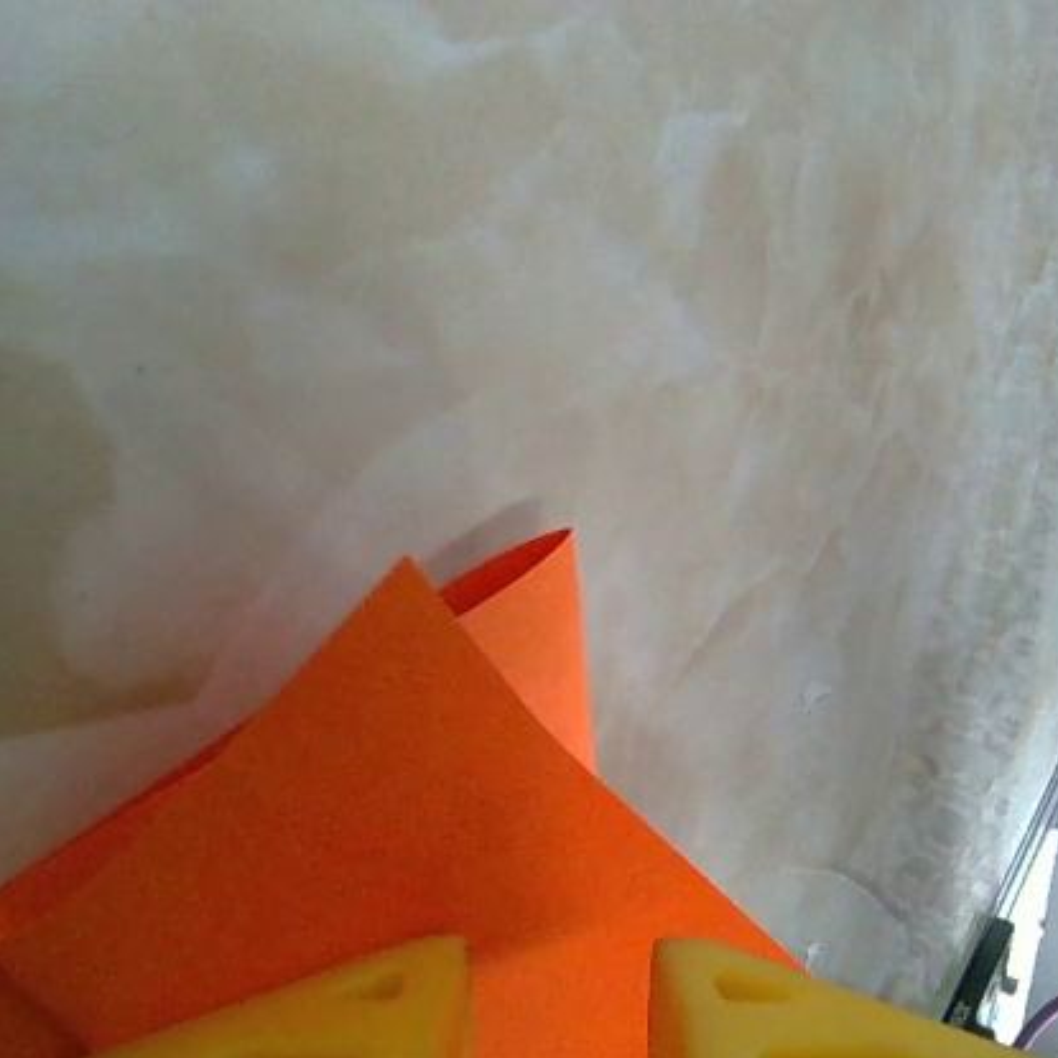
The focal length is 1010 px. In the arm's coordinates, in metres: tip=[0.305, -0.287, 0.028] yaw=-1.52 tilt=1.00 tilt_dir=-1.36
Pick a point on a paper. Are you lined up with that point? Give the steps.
Paper: pixel (388, 817)
Where the gripper would land if it went straight down: (522, 970)
Offset right in the picture ~ -0.014 m
Offset up in the picture ~ 0.022 m
Picture right, in the arm's axes = (cos(yaw), sin(yaw)) = (cos(-1.52), sin(-1.52)) = (0.051, -0.999)
Picture up, in the arm's axes = (-sin(yaw), cos(yaw)) = (0.999, 0.051)
Move = offset right * picture right + offset up * picture up = -0.014 * (0.051, -0.999) + 0.022 * (0.999, 0.051) = (0.021, 0.015) m
Goal = tip + move = (0.305, -0.287) + (0.021, 0.015) = (0.326, -0.272) m
Distance to move = sqrt(0.021**2 + 0.015**2) = 0.026 m
Lined up (within 0.02 m)? 0.026 >= 0.02, so no
